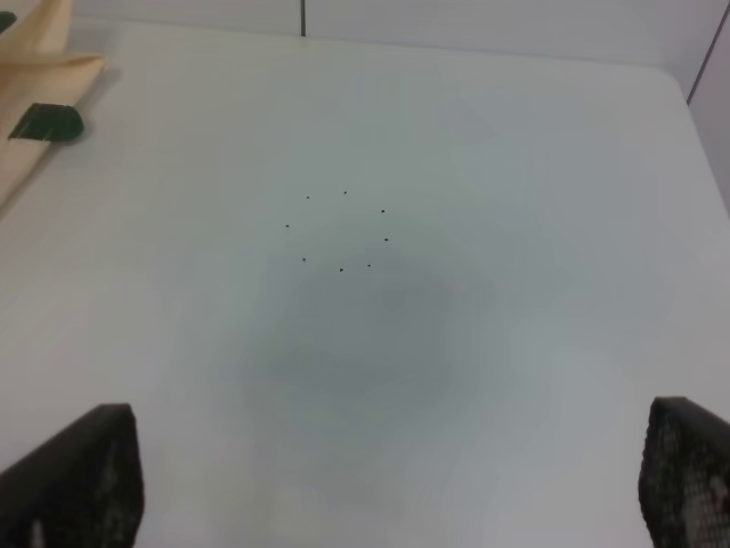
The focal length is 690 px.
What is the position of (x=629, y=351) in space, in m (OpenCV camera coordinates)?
(0.168, 0.049, 0.451)

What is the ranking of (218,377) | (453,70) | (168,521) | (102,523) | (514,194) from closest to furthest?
(102,523) < (168,521) < (218,377) < (514,194) < (453,70)

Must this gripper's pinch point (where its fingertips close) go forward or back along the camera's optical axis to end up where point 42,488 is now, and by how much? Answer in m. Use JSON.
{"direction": "back", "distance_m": 0.022}

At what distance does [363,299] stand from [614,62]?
40.1 centimetres

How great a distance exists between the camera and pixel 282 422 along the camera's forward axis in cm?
40.2

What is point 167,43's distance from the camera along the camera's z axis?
0.69 m

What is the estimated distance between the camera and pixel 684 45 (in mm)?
673

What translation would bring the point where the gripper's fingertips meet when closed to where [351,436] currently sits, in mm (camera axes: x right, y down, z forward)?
(-11, 63, 278)

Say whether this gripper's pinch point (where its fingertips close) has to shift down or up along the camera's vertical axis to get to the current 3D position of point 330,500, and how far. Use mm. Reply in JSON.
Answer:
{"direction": "down", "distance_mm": 90}

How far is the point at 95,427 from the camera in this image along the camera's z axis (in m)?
0.11

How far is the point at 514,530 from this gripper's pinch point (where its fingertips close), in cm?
27.5

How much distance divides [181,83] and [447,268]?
321 mm

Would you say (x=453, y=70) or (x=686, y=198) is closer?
(x=686, y=198)

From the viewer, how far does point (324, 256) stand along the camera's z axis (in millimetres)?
499

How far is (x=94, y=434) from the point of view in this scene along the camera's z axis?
0.11m

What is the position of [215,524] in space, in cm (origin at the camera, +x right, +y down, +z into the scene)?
(-7.8, 12.8, 35.8)

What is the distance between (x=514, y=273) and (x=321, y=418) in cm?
18.0

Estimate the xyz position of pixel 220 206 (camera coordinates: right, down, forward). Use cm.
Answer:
(-11.2, -5.3, 53.3)

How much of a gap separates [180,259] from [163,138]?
0.15 metres

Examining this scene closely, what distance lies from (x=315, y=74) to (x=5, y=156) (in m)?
0.28

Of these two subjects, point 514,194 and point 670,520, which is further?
point 514,194

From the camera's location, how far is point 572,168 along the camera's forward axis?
22.70 inches

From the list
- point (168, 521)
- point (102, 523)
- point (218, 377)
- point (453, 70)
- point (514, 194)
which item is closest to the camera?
point (102, 523)

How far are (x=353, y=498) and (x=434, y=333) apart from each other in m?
0.13

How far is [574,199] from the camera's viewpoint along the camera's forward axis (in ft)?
1.81

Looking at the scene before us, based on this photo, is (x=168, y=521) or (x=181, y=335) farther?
(x=181, y=335)

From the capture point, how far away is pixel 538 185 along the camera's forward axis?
56.1cm
